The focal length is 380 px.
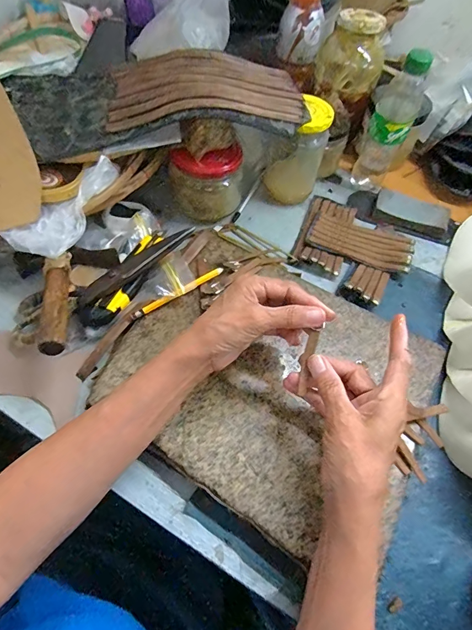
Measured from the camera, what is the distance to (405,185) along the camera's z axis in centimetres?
63.1

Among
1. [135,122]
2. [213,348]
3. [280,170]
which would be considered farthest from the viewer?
[280,170]

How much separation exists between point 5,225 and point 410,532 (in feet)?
1.639

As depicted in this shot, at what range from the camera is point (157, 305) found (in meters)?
0.423

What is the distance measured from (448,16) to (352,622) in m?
1.625

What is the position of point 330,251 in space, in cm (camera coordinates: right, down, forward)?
(12.7, -8.5, 51.2)

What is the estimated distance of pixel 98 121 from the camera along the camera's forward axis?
42.5cm

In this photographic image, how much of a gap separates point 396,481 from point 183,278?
300 mm

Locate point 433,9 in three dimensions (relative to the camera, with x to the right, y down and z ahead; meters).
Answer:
(0.636, -0.984, 1.228)

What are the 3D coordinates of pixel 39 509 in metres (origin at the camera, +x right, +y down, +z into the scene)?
(-0.148, 0.146, 0.287)

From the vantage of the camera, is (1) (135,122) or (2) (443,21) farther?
(2) (443,21)

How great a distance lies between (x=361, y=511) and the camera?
0.873 ft

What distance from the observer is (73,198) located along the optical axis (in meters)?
0.420

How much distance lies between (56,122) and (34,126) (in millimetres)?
23

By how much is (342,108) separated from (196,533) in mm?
548

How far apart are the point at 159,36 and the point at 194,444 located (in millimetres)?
471

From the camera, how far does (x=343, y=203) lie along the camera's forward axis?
568 millimetres

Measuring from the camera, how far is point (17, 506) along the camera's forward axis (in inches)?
11.13

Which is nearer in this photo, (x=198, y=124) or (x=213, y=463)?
(x=213, y=463)

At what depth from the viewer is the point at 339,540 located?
27.0 cm

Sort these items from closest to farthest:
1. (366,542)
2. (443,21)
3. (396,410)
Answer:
(366,542), (396,410), (443,21)

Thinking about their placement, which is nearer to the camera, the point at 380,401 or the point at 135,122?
the point at 380,401

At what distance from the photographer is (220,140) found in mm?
452
